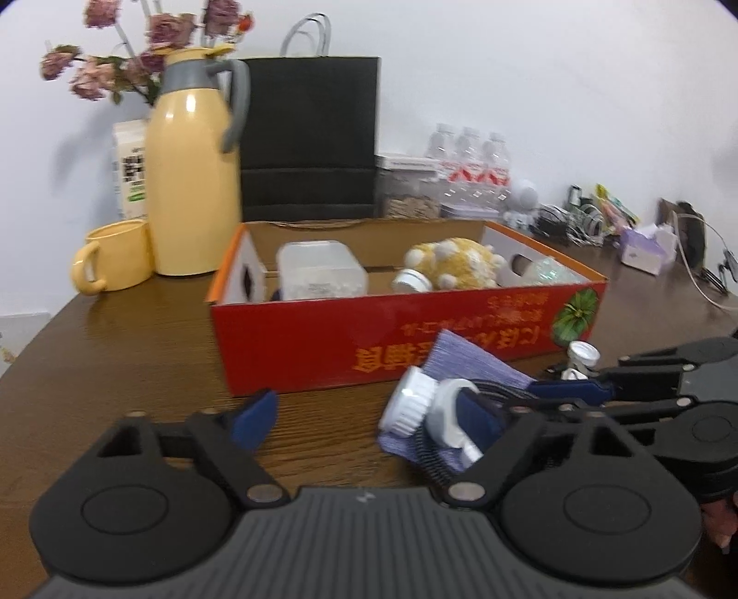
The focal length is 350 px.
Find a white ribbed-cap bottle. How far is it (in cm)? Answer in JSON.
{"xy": [411, 406], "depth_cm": 17.4}
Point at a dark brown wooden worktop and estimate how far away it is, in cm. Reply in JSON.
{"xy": [139, 360], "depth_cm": 24.8}
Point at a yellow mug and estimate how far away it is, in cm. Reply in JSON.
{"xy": [116, 258], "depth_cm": 35.4}
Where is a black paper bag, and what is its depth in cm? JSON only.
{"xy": [309, 138], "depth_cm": 51.1}
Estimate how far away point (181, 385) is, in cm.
22.5
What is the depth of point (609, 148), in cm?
73.4
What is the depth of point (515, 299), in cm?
23.5
